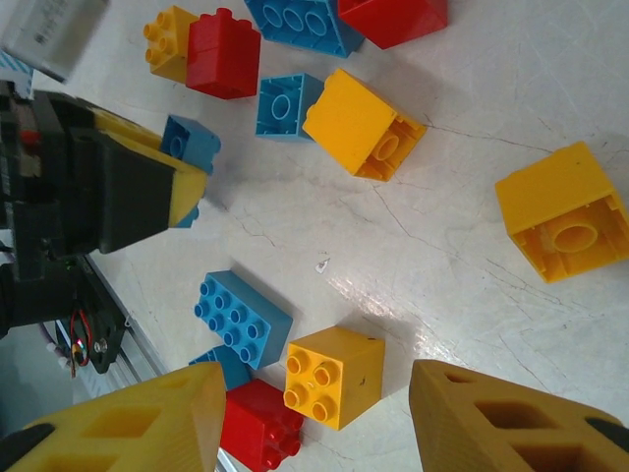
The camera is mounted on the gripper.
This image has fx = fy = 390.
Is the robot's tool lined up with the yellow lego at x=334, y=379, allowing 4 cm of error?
no
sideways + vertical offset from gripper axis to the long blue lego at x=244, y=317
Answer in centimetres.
4.1 left, 7.0 down
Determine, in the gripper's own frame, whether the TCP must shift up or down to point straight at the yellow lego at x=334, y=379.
down
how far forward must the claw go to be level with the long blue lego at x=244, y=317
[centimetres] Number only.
11.6
